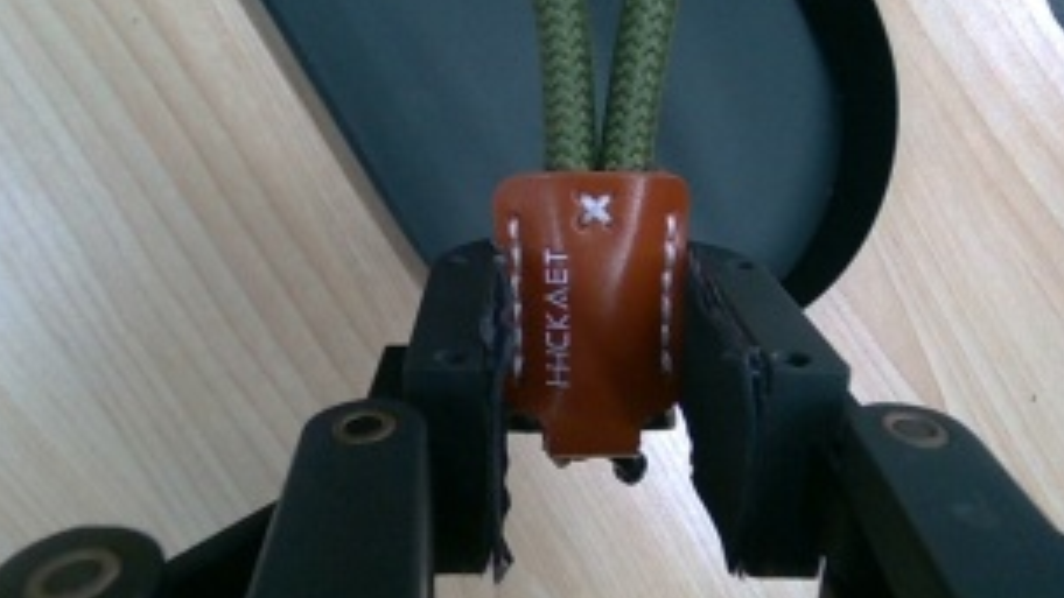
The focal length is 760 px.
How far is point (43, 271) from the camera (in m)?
0.227
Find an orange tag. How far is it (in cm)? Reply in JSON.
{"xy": [586, 225], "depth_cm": 9.4}
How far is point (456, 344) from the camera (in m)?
0.079
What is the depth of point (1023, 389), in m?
0.262
